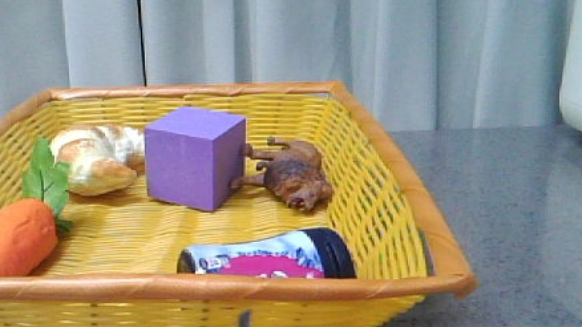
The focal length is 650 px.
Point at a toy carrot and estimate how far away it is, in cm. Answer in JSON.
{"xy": [19, 238], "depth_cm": 38.6}
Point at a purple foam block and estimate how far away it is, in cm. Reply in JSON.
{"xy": [193, 145], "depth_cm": 47.7}
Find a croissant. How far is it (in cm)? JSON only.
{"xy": [105, 153], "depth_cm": 51.9}
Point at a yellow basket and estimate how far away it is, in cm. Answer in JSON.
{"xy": [108, 309], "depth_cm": 26.1}
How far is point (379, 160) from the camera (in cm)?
41.0
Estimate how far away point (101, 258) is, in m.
0.428
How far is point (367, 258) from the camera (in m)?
0.354
